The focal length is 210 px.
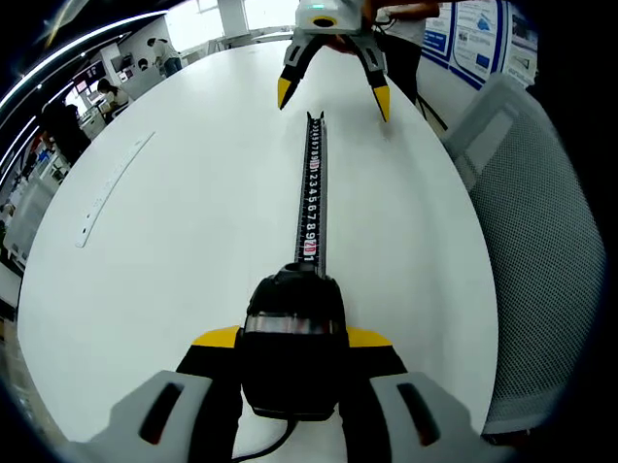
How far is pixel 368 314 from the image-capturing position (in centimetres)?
14.7

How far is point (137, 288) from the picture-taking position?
153 millimetres

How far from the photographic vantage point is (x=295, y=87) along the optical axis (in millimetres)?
247

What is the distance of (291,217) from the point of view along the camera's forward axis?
0.19 meters

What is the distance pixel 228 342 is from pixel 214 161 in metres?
0.24

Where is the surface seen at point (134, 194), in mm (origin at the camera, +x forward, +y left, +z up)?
(226, 265, 59)

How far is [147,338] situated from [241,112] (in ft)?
1.24

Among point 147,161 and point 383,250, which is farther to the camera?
point 147,161

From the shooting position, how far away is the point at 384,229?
7.37 inches

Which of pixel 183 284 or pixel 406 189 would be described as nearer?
pixel 183 284

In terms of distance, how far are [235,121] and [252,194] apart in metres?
0.19

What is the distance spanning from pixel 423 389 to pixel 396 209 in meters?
0.18

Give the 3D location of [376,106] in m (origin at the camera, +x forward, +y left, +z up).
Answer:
(0.328, -0.133, 0.242)

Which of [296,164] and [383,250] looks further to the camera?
[296,164]

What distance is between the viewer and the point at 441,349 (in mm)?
126

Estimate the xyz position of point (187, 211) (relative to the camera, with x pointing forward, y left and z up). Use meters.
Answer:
(0.202, 0.137, 0.024)

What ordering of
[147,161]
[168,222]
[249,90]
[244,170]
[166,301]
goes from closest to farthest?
[166,301]
[168,222]
[244,170]
[147,161]
[249,90]

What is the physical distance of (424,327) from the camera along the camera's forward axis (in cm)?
13.9

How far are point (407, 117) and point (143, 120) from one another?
2.275ft

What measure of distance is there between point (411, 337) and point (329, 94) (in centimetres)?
42.8

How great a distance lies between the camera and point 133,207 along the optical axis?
0.21 metres

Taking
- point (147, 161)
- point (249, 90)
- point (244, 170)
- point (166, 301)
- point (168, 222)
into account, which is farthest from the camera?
point (249, 90)

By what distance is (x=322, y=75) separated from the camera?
439mm
